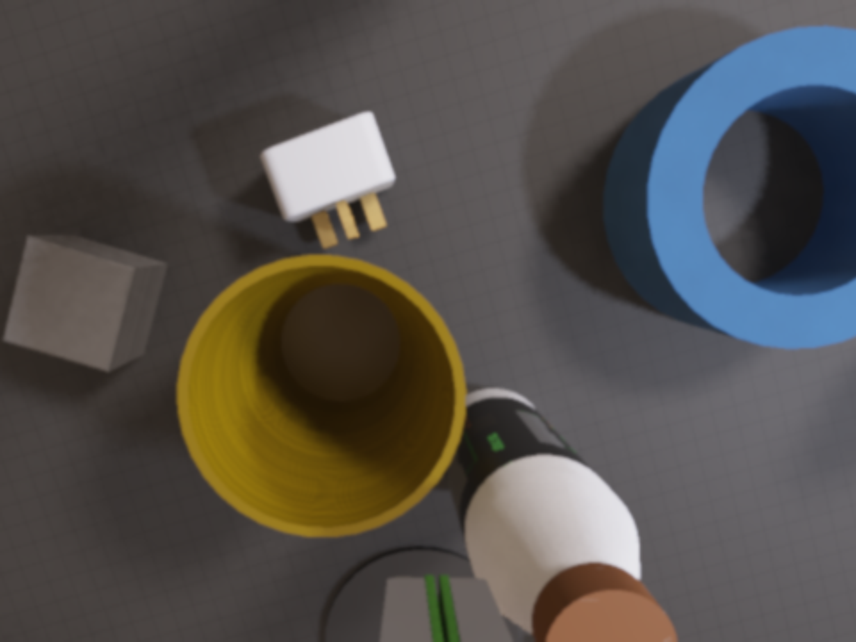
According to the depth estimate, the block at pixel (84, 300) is 0.255 m from the camera.
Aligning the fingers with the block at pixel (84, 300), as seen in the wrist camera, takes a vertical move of 0.013 m up.
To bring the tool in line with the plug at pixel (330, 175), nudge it left.
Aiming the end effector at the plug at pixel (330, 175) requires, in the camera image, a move up.
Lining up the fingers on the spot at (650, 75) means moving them 0.108 m right and 0.101 m up.
